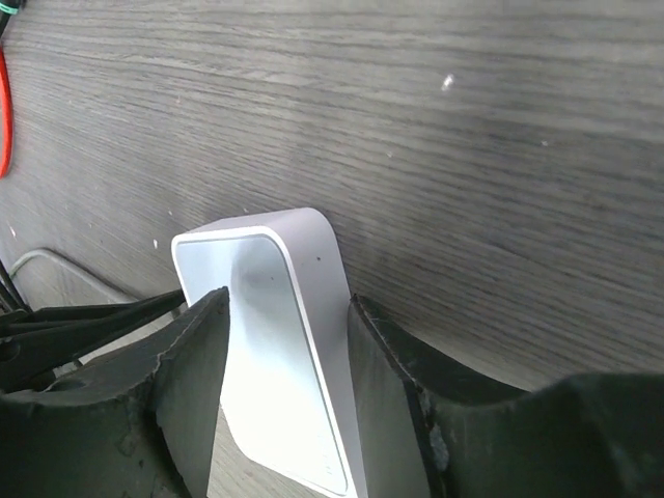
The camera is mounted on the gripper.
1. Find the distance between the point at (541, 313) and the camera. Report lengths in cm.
11.5 cm
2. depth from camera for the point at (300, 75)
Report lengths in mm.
136 mm
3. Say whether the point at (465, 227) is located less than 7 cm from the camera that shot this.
no
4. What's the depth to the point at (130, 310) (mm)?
191 mm
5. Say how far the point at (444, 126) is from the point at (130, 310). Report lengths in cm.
15.2 cm
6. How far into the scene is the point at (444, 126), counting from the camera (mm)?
114 mm
